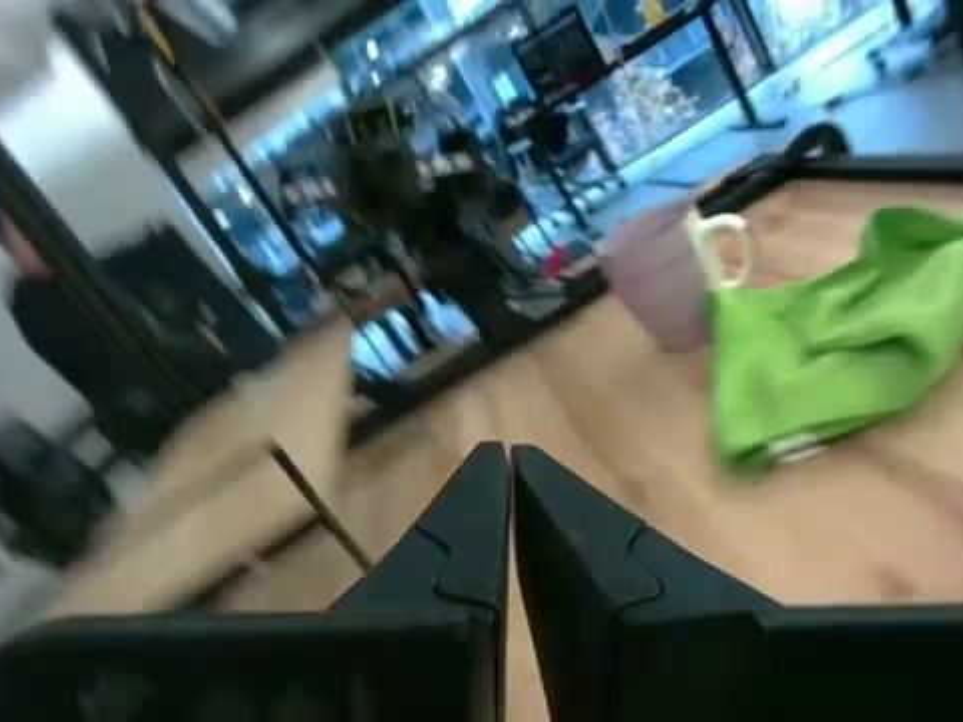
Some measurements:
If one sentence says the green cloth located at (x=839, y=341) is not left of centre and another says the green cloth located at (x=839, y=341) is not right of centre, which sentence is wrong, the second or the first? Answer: the second
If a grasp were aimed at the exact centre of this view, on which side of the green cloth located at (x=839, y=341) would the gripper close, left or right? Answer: left
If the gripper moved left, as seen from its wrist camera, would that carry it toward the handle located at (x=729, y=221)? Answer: no
